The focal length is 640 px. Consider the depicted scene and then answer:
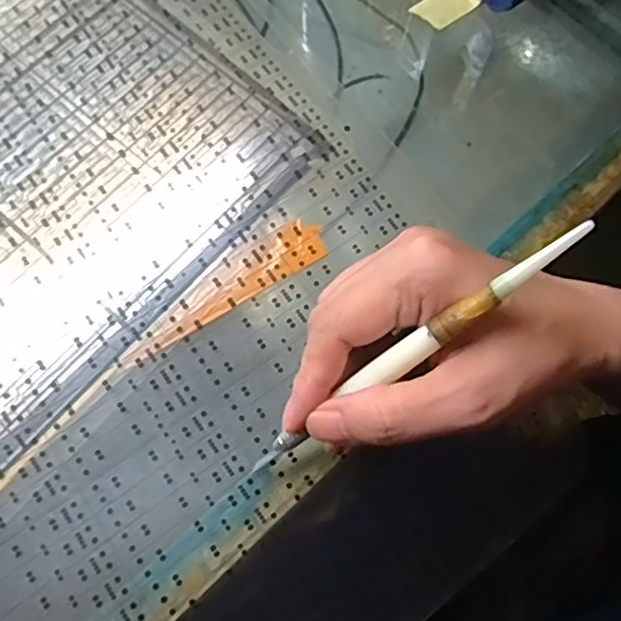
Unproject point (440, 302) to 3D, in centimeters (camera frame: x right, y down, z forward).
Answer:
(4.5, -0.3, 21.9)

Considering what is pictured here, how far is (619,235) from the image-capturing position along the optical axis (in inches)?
61.20

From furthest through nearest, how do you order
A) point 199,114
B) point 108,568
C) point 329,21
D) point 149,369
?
point 329,21, point 199,114, point 149,369, point 108,568

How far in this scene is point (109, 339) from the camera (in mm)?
266

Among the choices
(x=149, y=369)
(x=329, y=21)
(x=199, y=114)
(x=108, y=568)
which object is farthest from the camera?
(x=329, y=21)

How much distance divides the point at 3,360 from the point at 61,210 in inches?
2.79

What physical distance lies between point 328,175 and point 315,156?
0.01m

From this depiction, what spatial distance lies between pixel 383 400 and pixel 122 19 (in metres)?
0.24

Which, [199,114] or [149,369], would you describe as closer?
[149,369]

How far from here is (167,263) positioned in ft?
0.91

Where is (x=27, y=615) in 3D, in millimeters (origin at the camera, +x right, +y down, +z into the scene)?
(-104, 112, 234)

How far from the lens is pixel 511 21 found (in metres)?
0.54

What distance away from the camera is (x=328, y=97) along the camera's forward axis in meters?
0.53

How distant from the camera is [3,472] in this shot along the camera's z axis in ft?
0.82

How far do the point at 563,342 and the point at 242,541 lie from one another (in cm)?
14.1

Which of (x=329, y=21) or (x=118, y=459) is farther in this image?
(x=329, y=21)

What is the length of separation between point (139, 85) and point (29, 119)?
2.13 inches

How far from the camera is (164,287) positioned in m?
0.28

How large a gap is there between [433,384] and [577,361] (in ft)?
0.18

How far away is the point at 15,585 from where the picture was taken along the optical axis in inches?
9.36

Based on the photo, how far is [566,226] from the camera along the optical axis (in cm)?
30.3

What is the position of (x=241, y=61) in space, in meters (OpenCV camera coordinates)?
(-0.034, -0.123, 0.314)

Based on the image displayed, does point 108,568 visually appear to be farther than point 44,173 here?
No
